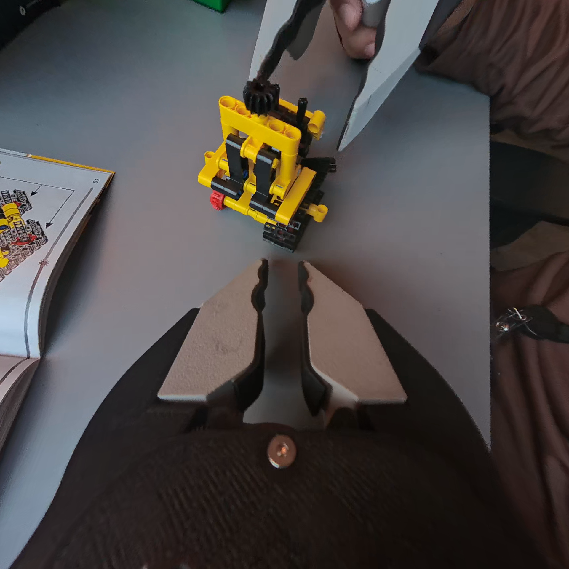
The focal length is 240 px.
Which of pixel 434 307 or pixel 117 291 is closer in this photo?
pixel 117 291

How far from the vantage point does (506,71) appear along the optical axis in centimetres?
22.1

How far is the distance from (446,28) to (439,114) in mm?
62

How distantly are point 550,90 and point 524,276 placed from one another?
0.592ft

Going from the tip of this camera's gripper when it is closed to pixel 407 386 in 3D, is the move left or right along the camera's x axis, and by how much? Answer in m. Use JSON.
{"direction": "right", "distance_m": 0.035}

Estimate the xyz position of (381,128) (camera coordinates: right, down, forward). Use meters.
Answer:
(0.088, -0.141, 0.216)

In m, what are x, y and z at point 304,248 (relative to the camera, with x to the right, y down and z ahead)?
(0.014, -0.026, 0.169)

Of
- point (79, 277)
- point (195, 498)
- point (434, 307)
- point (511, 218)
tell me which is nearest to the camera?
point (195, 498)

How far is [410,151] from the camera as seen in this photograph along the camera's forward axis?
0.707ft

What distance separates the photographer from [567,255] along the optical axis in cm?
26.0

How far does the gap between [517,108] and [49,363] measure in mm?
431

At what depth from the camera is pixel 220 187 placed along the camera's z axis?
5.52 inches

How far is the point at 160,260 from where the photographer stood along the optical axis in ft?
0.488

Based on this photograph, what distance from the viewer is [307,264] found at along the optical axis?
124 mm

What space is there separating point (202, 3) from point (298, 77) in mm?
109

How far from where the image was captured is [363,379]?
6.8 centimetres

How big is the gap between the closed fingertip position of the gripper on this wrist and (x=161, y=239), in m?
0.079

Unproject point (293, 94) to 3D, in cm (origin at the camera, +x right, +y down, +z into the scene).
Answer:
(0.8, -16.6, 20.8)

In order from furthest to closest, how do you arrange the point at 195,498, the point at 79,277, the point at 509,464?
the point at 509,464 > the point at 79,277 > the point at 195,498

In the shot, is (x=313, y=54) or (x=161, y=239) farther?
(x=313, y=54)

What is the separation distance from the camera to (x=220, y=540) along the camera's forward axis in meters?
0.039

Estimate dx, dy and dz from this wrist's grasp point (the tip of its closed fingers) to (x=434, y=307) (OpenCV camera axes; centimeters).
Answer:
(11.0, 3.2, 2.3)

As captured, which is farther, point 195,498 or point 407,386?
point 407,386

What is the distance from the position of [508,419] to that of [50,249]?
37.0 centimetres

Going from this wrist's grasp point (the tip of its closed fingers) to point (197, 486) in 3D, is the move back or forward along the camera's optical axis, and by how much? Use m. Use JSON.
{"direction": "back", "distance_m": 0.107}

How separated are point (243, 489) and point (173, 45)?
0.295 meters

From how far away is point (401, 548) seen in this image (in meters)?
0.038
